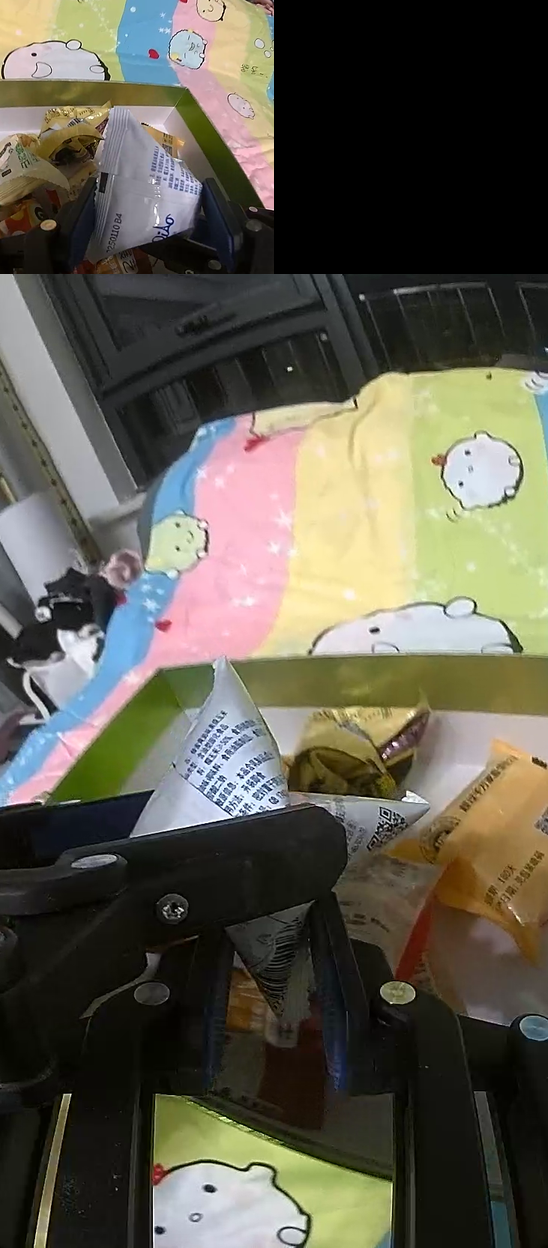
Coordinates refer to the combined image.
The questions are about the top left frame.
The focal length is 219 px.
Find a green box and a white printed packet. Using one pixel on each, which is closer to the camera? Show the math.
Green box: at (68, 86), depth ≈ 19.1 cm
White printed packet: at (139, 159), depth ≈ 10.1 cm
Comparison: 10.1 < 19.1
Answer: white printed packet
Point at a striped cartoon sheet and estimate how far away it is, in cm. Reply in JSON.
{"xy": [82, 2], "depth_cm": 32.6}
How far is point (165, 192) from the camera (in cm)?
9.6
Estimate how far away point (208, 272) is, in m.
0.085
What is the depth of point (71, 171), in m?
0.188
